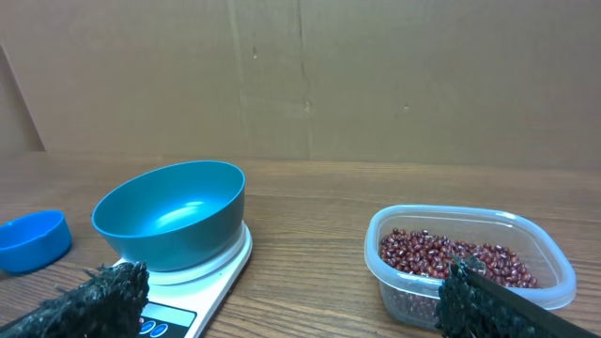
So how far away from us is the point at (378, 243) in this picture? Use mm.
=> Measured from the camera, the point at (378, 243) is 318 mm away.
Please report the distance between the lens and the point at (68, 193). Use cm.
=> From the viewpoint of this photo, the point at (68, 193) is 61.5 cm away.
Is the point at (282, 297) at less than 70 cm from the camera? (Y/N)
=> Y
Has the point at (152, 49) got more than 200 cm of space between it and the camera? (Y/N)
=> N
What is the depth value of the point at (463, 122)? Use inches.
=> The point at (463, 122) has a depth from the camera of 21.6 in.
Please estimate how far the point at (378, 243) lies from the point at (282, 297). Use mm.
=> A string stretched from the point at (378, 243) to the point at (282, 297) would measure 119 mm.
